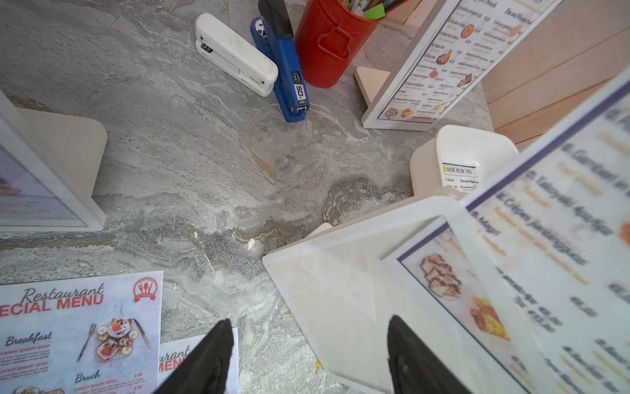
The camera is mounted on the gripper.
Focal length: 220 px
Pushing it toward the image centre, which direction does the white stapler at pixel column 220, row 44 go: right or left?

Right.

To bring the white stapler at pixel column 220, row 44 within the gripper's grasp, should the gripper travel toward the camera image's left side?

Yes.

